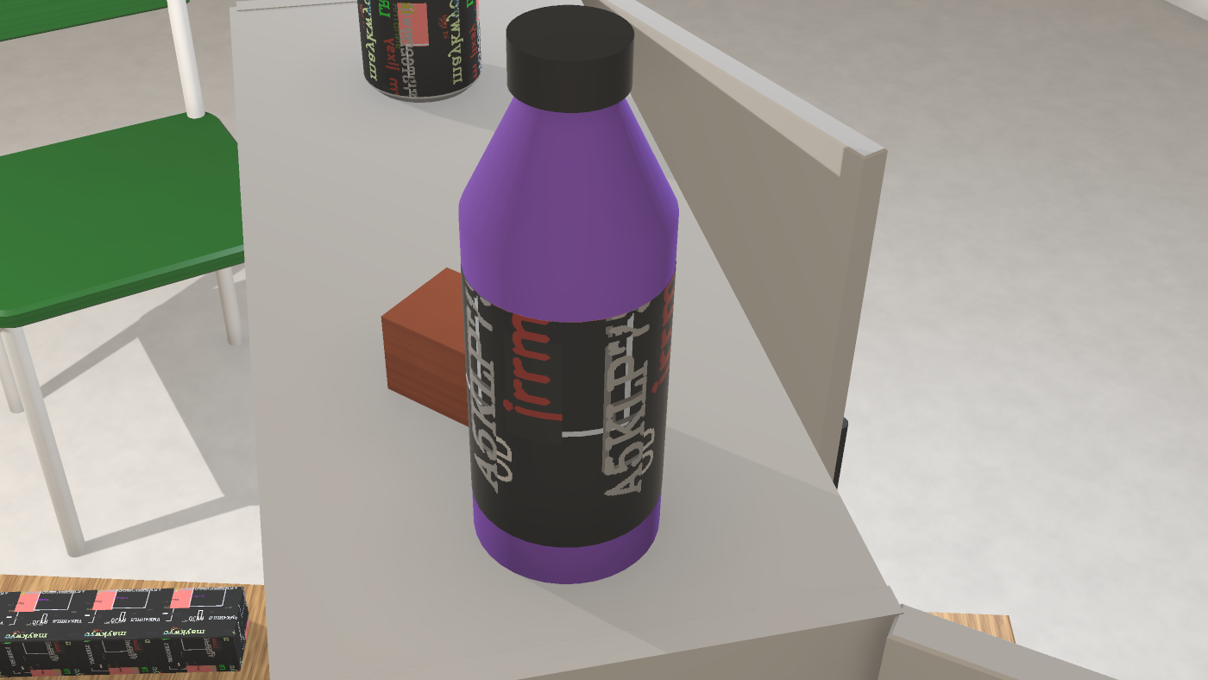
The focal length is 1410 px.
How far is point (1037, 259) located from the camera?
9.202ft

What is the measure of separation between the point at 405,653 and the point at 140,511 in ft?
6.381

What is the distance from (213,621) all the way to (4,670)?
0.497 feet

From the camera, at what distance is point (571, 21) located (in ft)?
1.092

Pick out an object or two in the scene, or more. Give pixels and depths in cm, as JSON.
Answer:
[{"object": "bottle", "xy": [568, 307], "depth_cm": 34.2}]

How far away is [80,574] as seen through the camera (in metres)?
2.092

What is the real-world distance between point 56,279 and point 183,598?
3.346 ft

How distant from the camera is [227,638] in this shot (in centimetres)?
98.8

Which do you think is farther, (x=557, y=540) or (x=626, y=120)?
(x=557, y=540)

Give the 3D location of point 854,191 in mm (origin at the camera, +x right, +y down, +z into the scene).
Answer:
(108, -64, 609)

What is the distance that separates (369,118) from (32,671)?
0.592 meters

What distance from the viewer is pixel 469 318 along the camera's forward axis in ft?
1.195

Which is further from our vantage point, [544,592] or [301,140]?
[301,140]

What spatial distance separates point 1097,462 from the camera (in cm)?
233.5

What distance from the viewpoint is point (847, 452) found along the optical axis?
2341mm

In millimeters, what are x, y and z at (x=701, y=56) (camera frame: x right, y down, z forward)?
(46, -134, 668)

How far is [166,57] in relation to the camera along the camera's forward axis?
3415mm

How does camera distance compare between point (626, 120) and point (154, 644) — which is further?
point (154, 644)
